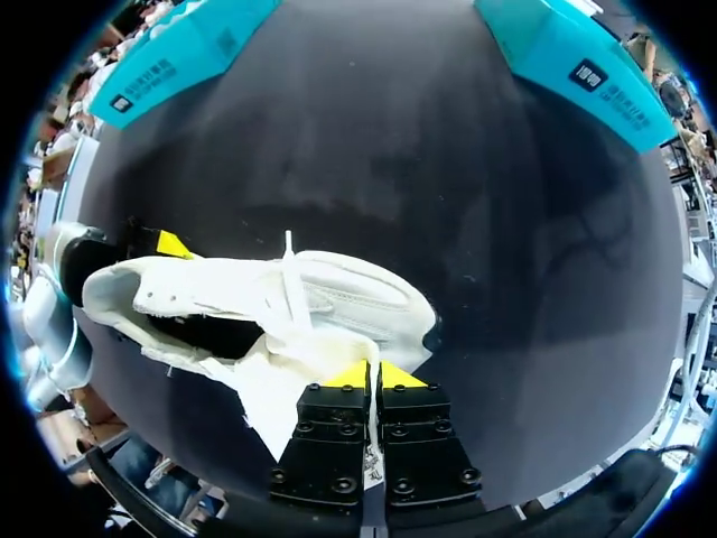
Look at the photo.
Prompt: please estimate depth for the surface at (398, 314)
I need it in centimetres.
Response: Roughly 14.2 centimetres.

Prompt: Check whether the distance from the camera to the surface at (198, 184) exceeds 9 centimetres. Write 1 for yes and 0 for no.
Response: 1

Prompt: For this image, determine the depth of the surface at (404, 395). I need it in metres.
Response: Roughly 0.084 metres.

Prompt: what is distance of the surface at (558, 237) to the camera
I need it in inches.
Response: About 7.4 inches from the camera.

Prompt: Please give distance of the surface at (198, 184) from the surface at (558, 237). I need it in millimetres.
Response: It comes to 393 millimetres.

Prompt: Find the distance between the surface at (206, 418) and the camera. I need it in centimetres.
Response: Close to 19.2 centimetres.

